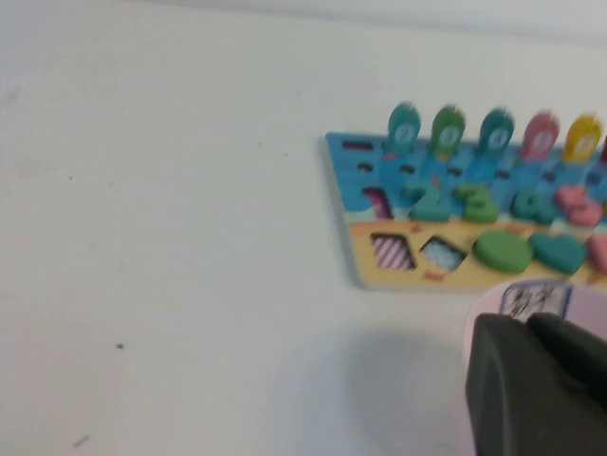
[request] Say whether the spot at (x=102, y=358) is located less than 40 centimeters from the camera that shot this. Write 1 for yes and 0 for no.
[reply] 1
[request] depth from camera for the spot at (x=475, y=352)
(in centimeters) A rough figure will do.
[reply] 12
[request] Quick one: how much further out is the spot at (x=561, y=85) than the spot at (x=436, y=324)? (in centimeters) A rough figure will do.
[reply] 30
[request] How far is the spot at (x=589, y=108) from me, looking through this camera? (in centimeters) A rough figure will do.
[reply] 58
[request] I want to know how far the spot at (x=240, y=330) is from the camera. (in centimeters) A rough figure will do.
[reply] 30
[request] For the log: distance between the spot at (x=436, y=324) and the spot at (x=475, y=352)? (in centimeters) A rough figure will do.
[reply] 21
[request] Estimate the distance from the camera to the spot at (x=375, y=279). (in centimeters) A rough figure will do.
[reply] 34
